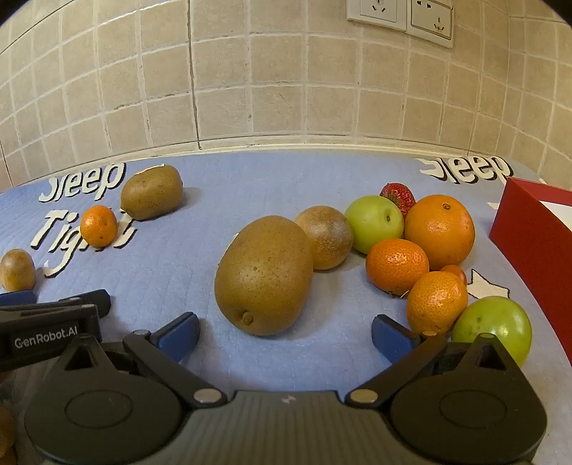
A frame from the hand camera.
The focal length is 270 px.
The scene depth at the spot at pixel column 303, row 176 is 29.6 centimeters.
The scene depth at the spot at pixel column 416, row 59 is 27.7 centimeters.
The scene depth at the spot at pixel column 361, row 202 is 19.3 centimeters.
The scene depth at the spot at pixel column 215, row 140 is 34.5 centimeters.
The scene depth at the spot at pixel column 415, row 224 is 17.7 centimeters.
The scene depth at the spot at pixel column 475, row 283 is 17.2 centimeters.
The camera sees the spot at pixel column 161, row 152 at a depth of 34.6 centimeters.
